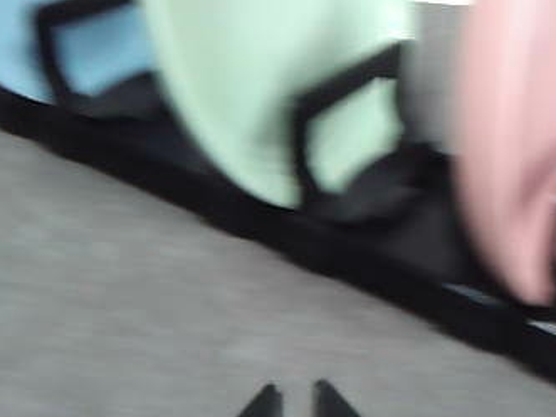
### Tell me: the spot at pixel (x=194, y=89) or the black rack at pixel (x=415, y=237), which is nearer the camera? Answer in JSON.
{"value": "spot at pixel (x=194, y=89)"}

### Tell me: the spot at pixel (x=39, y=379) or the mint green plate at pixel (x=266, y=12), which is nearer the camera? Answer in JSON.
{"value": "spot at pixel (x=39, y=379)"}

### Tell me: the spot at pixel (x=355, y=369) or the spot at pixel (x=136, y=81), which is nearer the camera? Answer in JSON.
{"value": "spot at pixel (x=355, y=369)"}

